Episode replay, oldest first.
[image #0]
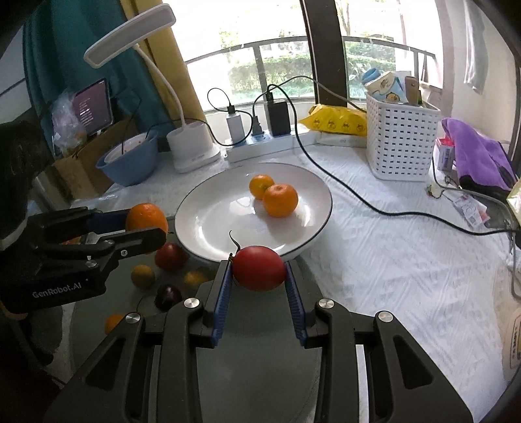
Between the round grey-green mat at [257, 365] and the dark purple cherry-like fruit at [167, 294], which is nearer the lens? round grey-green mat
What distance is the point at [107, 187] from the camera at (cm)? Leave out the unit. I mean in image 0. 41.0
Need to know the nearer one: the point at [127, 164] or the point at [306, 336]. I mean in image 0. point at [306, 336]
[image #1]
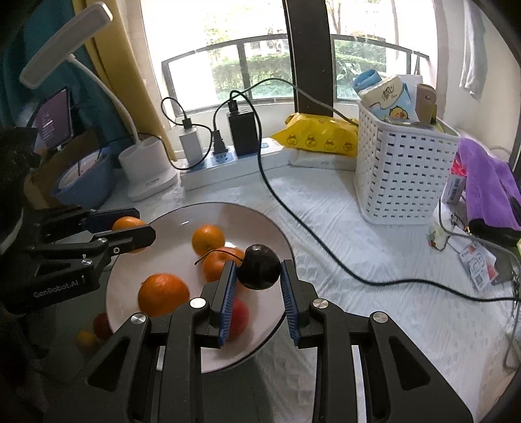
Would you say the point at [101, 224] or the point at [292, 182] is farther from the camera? point at [292, 182]
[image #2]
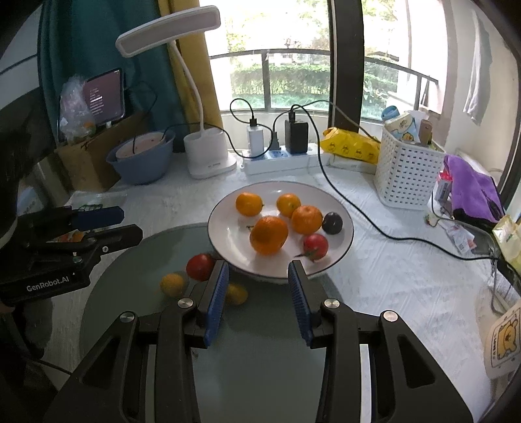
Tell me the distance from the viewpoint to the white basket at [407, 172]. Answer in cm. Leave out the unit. 23.9
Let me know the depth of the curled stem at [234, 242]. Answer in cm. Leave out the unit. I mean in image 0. 21.0
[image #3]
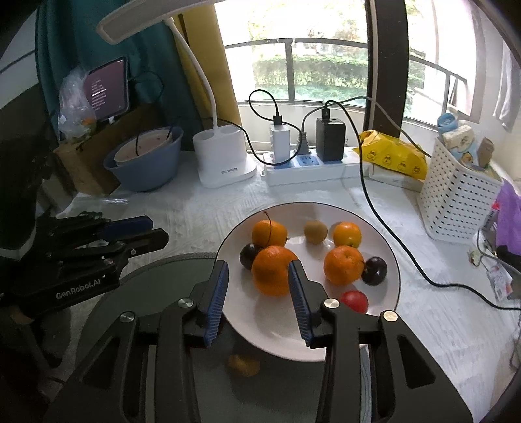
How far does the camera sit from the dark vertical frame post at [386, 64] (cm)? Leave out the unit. 22.7
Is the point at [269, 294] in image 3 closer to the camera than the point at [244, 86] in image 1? yes
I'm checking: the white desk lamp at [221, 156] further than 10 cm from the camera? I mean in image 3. yes
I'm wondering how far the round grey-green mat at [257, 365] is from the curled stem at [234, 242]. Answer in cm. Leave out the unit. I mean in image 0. 12.5
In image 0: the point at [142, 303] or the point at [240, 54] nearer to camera point at [142, 303]
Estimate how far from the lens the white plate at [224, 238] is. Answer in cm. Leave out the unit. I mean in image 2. 24.4
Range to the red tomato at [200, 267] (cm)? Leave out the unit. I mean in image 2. 20.1
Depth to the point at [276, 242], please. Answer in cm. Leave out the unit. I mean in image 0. 20.0
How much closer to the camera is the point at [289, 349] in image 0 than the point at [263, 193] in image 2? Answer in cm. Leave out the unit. 18.0
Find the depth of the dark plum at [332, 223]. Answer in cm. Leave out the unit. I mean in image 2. 23.3
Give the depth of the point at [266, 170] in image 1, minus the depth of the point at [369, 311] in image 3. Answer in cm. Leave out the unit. 16.4
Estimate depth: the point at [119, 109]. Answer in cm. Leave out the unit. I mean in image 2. 40.2
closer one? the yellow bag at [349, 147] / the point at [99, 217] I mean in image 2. point at [99, 217]
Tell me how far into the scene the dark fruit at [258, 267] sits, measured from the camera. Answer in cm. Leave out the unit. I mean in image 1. 11.3
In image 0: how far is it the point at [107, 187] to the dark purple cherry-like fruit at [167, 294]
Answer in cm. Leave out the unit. 42.2
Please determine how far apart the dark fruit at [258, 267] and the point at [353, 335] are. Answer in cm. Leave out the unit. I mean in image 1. 6.5
